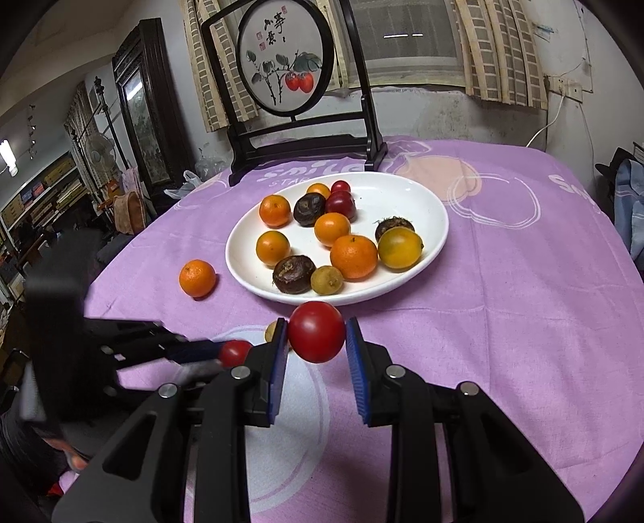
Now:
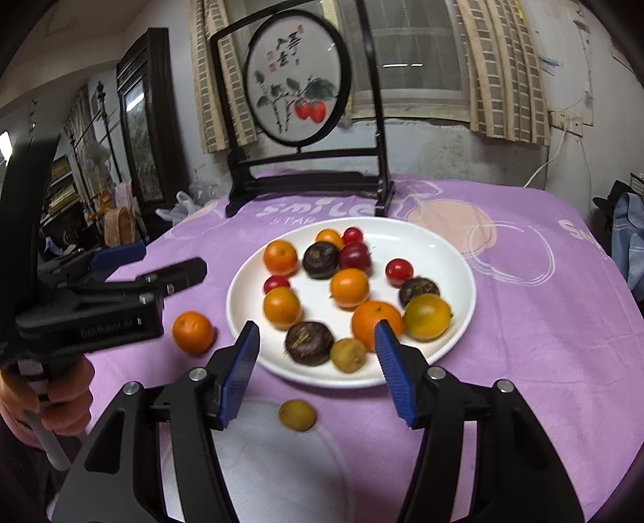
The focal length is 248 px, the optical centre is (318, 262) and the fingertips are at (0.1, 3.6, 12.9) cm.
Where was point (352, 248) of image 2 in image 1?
[336, 196]
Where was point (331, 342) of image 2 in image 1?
[312, 270]
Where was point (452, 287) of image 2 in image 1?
[429, 227]
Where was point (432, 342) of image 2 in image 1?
[404, 272]
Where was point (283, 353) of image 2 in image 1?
[271, 282]
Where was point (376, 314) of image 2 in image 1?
[350, 244]
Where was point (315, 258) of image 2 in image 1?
[304, 207]
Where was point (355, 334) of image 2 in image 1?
[332, 262]
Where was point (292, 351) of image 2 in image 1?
[278, 279]
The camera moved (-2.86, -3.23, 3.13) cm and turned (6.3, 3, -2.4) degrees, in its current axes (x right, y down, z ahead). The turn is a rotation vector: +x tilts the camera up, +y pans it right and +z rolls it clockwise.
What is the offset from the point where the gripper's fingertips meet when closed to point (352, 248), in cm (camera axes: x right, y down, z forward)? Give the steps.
Same point in image 1: (336, 196)
Lens distortion: small
Corrected for the turn = (336, 196) rotated by (-6.3, -3, 2.4) degrees = (325, 225)
Disparity in x = 325 − 352 = -27 px
Pixels from centre = 325 − 318 = 7 px
Depth = (focal length × move right − pixels from centre × move ahead) / disparity = (248 × (-2.86) − 7 × 3.13) / (-27) = (-709.28 − 21.91) / (-27) = -731.19 / (-27) = 27.1 cm
Right of the camera = (x − centre x) × depth / focal length = (352 − 318) × 27.1 / 248 = 3.7 cm
Down from the camera = (y − centre y) × depth / focal length = (248 − 262) × 27.1 / 248 = -1.5 cm
From the fingertips = (right, down, depth) − fingertips = (3.7, -1.5, 27.1) − (0.1, 3.6, 12.9) = (3.6, -5.1, 14.2) cm
Is that point where the fingertips would close? no
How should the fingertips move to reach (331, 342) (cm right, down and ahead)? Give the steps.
Same point in image 1: (312, 270)
Lens distortion: small
Corrected for the turn = (312, 270) rotated by (-6.3, -3, 2.4) degrees = (298, 297)
Disparity in y = 297 − 342 = -45 px
Pixels from centre = 297 − 262 = 35 px
Depth = (focal length × move down − pixels from centre × move ahead) / disparity = (248 × (-3.23) − 35 × 3.13) / (-45) = (-801.04 − 109.55) / (-45) = -910.59 / (-45) = 20.2 cm
Right of the camera ≈ 1.1 cm
Down from the camera ≈ 6.8 cm
From the fingertips = (right, down, depth) − fingertips = (1.1, 6.8, 20.2) − (0.1, 3.6, 12.9) = (1.0, 3.2, 7.3) cm
Is that point where the fingertips would close? no
